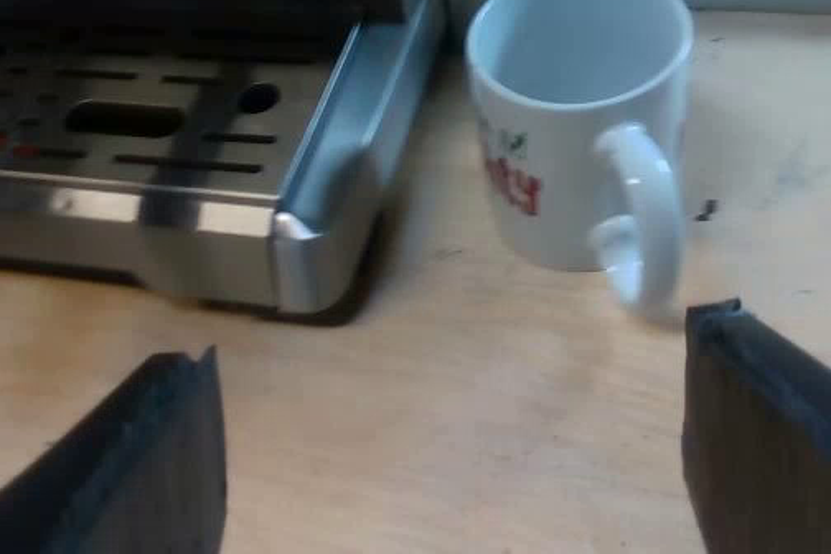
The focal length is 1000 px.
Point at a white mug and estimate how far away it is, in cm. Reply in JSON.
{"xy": [574, 117], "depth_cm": 34.6}
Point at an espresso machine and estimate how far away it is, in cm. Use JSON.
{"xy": [129, 142], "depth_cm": 41.9}
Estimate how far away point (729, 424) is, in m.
0.103
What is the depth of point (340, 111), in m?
0.418
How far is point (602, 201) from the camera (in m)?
0.377
